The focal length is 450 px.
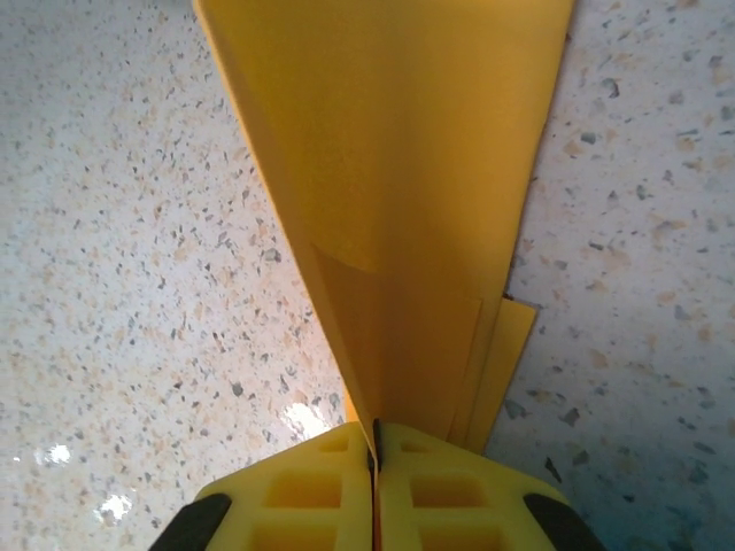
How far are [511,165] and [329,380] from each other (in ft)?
0.206

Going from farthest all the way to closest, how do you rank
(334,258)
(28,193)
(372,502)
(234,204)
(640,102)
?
(28,193)
(234,204)
(334,258)
(640,102)
(372,502)

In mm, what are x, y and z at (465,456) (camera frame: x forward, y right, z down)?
(74, 16, 29)

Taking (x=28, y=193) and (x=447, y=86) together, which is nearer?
(x=447, y=86)

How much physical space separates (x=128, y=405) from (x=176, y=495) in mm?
34

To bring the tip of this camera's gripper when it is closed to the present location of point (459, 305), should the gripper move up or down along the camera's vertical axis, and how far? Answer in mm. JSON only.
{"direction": "up", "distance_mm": 29}

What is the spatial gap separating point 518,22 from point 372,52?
0.035 meters

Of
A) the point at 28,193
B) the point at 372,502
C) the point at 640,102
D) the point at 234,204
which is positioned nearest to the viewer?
the point at 372,502

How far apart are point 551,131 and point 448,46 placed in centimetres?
3.2

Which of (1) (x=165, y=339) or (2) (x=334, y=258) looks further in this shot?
(1) (x=165, y=339)

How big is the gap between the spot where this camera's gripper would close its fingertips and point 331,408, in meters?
0.016

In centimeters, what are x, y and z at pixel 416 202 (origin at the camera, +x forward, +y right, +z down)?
(10.0, 1.1, -1.7)

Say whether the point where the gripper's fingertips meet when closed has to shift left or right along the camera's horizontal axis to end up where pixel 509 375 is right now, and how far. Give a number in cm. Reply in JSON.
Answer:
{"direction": "right", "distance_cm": 2.6}

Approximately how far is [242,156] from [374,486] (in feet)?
0.334

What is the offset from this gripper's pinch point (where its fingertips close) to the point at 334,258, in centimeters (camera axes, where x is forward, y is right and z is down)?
(1.3, -0.9, -4.0)

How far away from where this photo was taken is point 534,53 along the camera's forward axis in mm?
94

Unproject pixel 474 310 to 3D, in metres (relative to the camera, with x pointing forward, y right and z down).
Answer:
(0.092, 0.021, 0.006)

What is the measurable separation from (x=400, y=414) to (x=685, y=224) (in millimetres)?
64

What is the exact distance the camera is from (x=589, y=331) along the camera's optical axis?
82mm

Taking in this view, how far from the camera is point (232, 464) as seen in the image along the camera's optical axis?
4.56 inches

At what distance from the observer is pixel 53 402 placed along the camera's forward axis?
0.517 feet

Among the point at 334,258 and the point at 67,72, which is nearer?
the point at 334,258

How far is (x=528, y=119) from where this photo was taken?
0.093 metres

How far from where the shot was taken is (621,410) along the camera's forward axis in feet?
0.255

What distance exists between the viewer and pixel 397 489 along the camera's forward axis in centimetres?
6.4

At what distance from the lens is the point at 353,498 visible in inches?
2.42

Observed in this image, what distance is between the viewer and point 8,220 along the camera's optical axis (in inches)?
7.73
